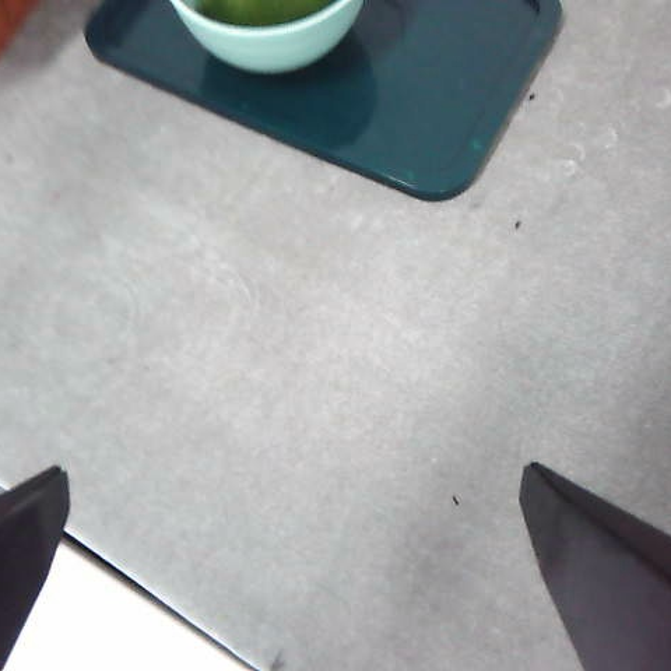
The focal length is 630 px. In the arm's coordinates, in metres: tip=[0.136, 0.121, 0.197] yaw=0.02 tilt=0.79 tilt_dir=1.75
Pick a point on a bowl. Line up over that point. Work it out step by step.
Bowl: pixel (267, 39)
Where the gripper would land: (355, 554)
Offset right in the image ≈ -0.034 m
Offset up in the image ≈ 0.248 m
Image right, in the arm's axes = (cos(yaw), sin(yaw)) = (cos(0.02), sin(0.02)) = (1.000, 0.020)
Image up, in the arm's axes = (-sin(yaw), cos(yaw)) = (-0.020, 1.000)
Move = offset right × image right + offset up × image up = -0.034 × (1.000, 0.020) + 0.248 × (-0.020, 1.000) = (-0.039, 0.247) m
Goal = tip + move = (0.136, 0.121) + (-0.039, 0.247) = (0.097, 0.368) m
Distance to move = √((-0.039)² + 0.247²) = 0.250 m
Lined up before the move (within 0.02 m)? 0.250 ≥ 0.02, so no
